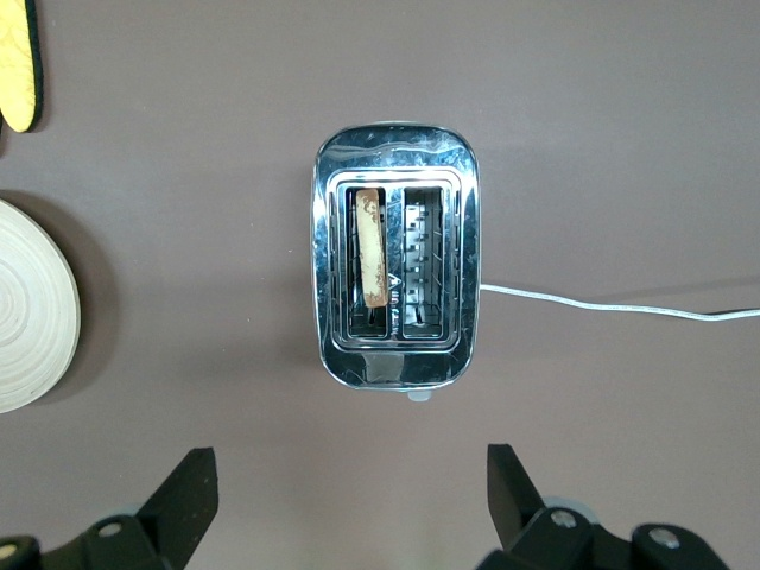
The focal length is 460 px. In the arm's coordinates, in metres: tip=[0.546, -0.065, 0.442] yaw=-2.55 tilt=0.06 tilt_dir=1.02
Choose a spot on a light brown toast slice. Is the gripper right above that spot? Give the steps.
Light brown toast slice: at (374, 246)
Going straight down, the gripper lands at: (385, 309)
Error right in the image: about -0.009 m
Error up in the image: about 0.059 m
Image right, in the arm's axes = (cos(yaw), sin(yaw)) = (cos(-2.55), sin(-2.55)) = (-0.830, -0.558)
Image up, in the arm's axes = (-sin(yaw), cos(yaw)) = (0.558, -0.830)
Move = error right * image right + error up * image up = -0.009 * (-0.830, -0.558) + 0.059 * (0.558, -0.830) = (0.040, -0.044) m
Target = tip + move = (0.546, -0.065) + (0.040, -0.044) = (0.586, -0.109) m
Distance to move = sqrt(0.040^2 + (-0.044)^2) = 0.059 m
Lined up (within 0.02 m)? 0.059 >= 0.02, so no
